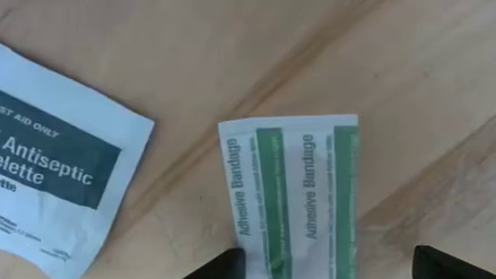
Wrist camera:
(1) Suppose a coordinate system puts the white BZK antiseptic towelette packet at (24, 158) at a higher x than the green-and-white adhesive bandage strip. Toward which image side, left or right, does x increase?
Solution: left
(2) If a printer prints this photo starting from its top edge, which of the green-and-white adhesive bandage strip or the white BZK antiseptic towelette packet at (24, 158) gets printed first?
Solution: the white BZK antiseptic towelette packet
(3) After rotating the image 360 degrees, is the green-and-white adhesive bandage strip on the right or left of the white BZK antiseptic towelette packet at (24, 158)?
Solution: right
